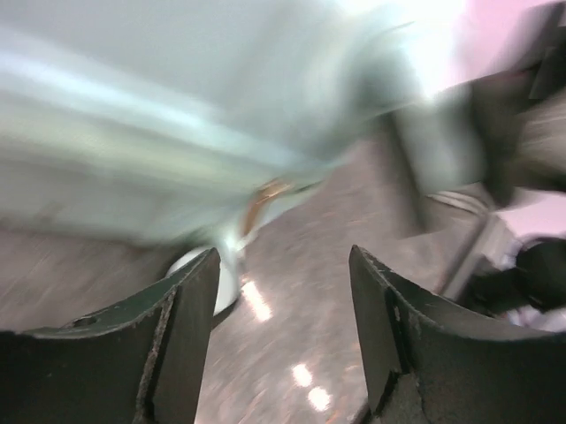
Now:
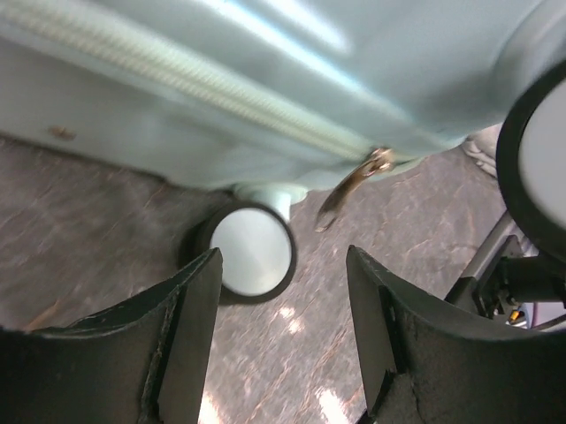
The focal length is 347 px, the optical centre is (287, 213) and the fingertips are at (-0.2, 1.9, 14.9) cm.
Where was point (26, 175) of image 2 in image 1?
[23, 253]
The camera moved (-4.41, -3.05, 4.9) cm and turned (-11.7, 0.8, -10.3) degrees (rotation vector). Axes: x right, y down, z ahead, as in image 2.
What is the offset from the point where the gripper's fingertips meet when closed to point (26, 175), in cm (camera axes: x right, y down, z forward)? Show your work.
Match in image 1: (23, 253)
Lens distortion: small
Without the rotation = (23, 253) rotated by (11.7, -0.8, 10.3) degrees = (16, 133)
Shift in y = 133 - 175 = -42 px
Pixels from centre = 133 - 213 = -80 px
Depth = (focal length * move down - pixels from centre * move ahead) / shift = (347 * (-3.05) - (-80) * 4.9) / (-42) = (-1058.35 - (-392)) / (-42) = -666.35 / (-42) = 15.9 cm
Right of the camera ≈ -12.1 cm
Down from the camera ≈ -1.8 cm
From the fingertips = (right, down, depth) - fingertips = (-12.1, -1.8, 15.9) - (-0.2, 1.9, 14.9) = (-11.9, -3.7, 1.0) cm
Would closing now pinch that exact spot? no
